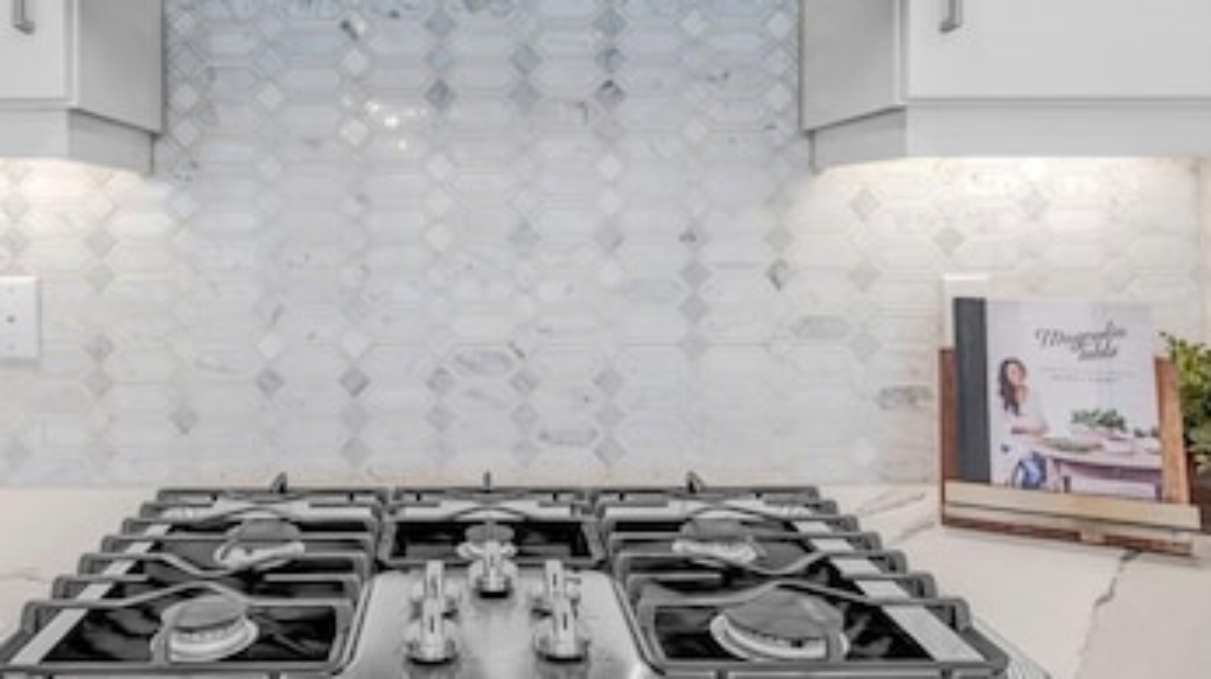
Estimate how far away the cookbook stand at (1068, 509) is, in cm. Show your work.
Endpoints: (937, 451), (1187, 451)
True size ~ 30.1 cm
Apparent size = 1187 - 937 = 250 px
Focal length ~ 1150 px
Distance = focal length * true size / apparent size = 1150 * 30.1 / 250 = 138.5 cm
